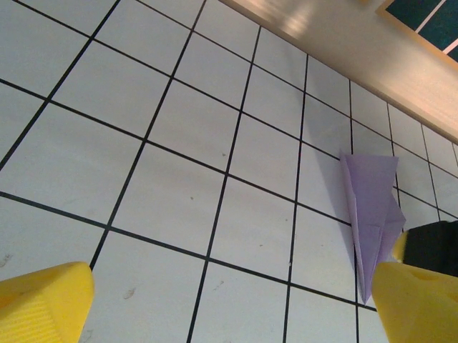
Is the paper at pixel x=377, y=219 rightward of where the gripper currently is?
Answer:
yes
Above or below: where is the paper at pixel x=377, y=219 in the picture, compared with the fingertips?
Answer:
In the picture, the paper at pixel x=377, y=219 is above the fingertips.
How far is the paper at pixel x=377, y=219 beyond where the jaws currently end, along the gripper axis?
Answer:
Roughly 273 mm ahead of the tips.
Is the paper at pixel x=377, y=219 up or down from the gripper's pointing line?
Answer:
Go down.
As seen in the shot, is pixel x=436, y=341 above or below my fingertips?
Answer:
In the shot, pixel x=436, y=341 is below the fingertips.
